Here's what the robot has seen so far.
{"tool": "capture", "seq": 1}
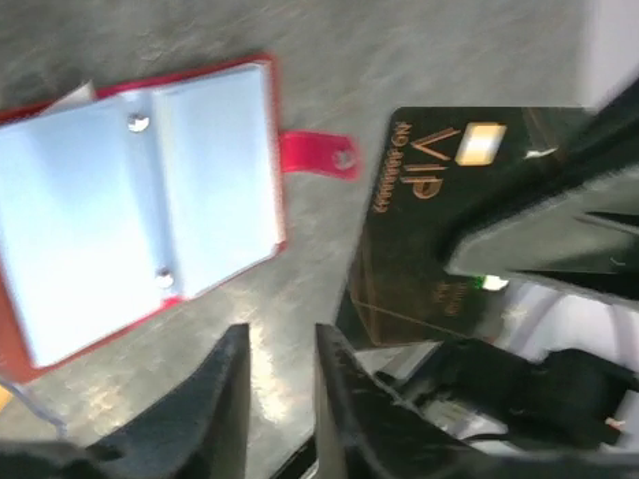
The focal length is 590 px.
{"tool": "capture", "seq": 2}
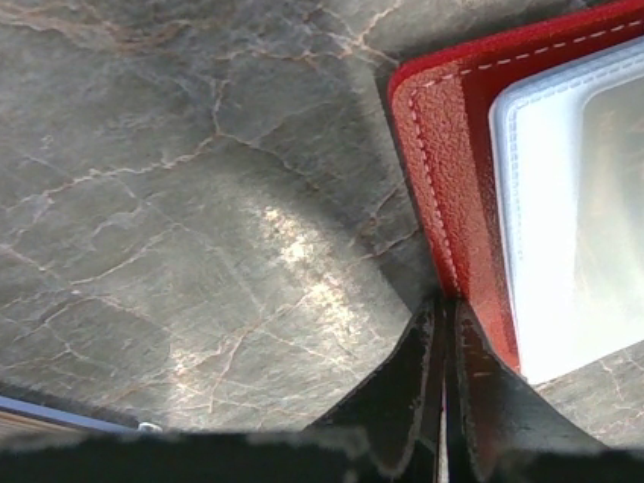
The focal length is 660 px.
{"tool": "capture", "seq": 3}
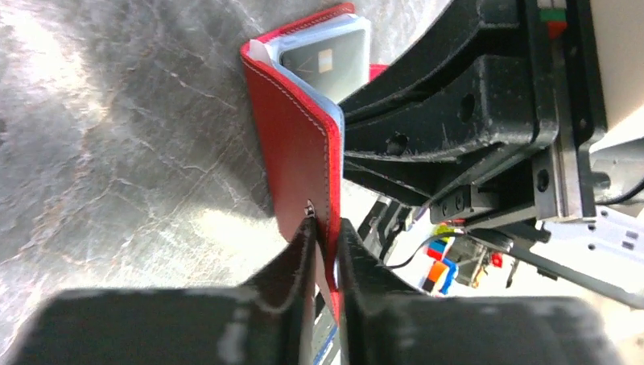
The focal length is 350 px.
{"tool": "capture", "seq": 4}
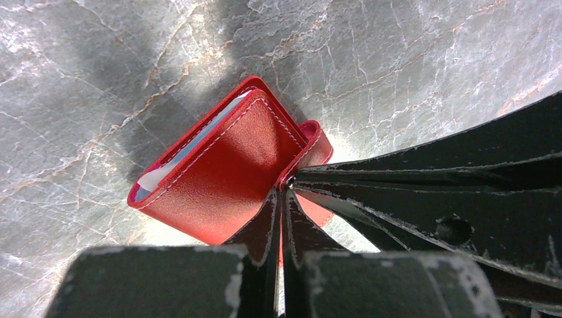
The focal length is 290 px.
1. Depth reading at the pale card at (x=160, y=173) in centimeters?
11.7 centimeters or so.
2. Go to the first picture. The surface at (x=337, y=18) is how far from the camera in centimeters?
31.6 centimeters, roughly.
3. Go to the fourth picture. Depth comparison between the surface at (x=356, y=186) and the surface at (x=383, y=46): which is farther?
the surface at (x=383, y=46)
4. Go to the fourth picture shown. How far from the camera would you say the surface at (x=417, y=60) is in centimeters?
Maybe 17.4 centimeters.
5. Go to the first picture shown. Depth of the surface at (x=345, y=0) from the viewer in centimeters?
The depth is 31.6 centimeters.
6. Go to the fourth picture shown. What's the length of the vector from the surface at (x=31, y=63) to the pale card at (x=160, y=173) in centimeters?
Around 5.4 centimeters, point to point.
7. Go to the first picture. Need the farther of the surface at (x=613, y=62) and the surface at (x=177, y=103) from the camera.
Probably the surface at (x=613, y=62).
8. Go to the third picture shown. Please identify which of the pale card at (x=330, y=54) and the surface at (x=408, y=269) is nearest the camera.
It's the pale card at (x=330, y=54).
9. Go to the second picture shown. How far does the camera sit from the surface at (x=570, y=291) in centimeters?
It's about 13.6 centimeters away.
